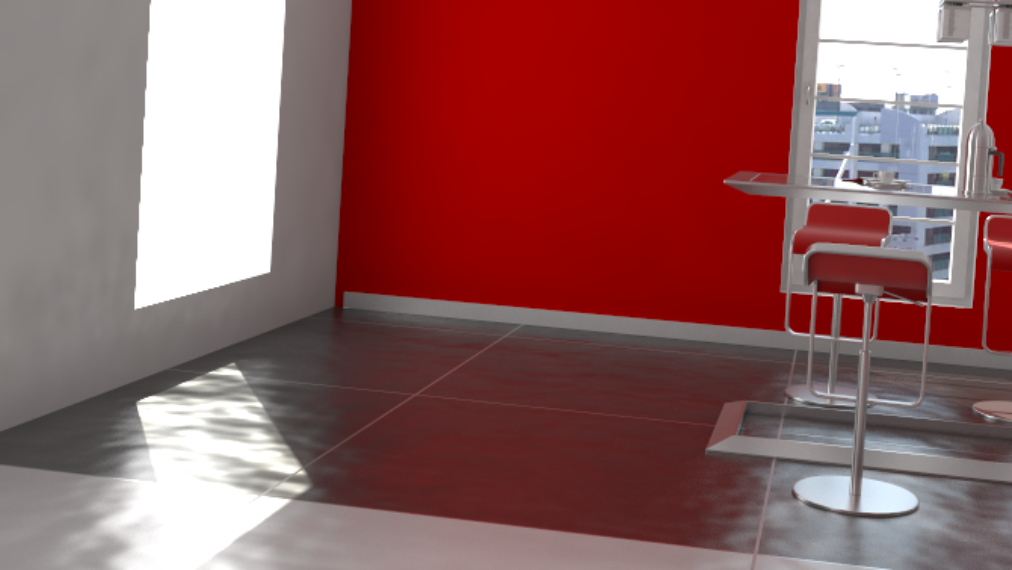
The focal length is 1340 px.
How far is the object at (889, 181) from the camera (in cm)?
542.9
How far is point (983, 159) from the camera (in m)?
5.04
